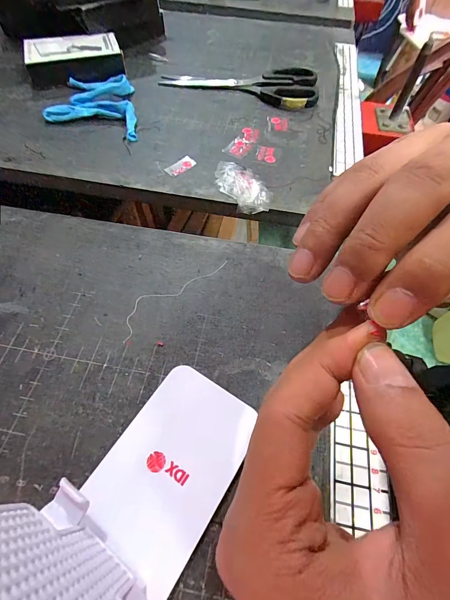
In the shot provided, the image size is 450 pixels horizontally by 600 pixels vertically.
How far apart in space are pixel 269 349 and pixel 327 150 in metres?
0.246

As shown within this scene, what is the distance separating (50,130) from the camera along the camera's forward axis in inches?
13.06

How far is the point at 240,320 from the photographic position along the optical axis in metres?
0.221

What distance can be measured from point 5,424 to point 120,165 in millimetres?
249

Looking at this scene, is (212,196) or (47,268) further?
(212,196)

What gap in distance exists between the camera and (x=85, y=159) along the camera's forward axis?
310 millimetres

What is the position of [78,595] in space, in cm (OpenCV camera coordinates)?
(-4.4, 8.9, 8.9)

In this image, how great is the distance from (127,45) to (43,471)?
52.4 cm

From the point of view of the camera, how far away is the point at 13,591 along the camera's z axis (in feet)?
0.242

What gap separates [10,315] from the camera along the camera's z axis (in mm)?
220

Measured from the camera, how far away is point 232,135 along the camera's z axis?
1.105ft

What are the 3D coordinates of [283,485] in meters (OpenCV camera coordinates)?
(0.017, 0.055, 0.087)

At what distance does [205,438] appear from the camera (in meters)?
0.174

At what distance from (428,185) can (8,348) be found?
0.254 metres

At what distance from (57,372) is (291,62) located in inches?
19.29

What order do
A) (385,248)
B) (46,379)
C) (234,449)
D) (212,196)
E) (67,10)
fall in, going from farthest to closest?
1. (67,10)
2. (212,196)
3. (46,379)
4. (234,449)
5. (385,248)

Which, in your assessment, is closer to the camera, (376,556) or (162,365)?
(376,556)

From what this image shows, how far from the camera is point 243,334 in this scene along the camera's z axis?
21.6 cm

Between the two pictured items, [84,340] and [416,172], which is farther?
[84,340]

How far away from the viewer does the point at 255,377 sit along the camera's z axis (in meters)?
0.200

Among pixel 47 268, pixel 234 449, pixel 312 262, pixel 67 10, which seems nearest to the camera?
pixel 312 262

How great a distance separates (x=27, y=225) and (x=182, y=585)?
0.286 metres

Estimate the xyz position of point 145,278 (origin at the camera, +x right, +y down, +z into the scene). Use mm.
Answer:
(-65, -18, 239)
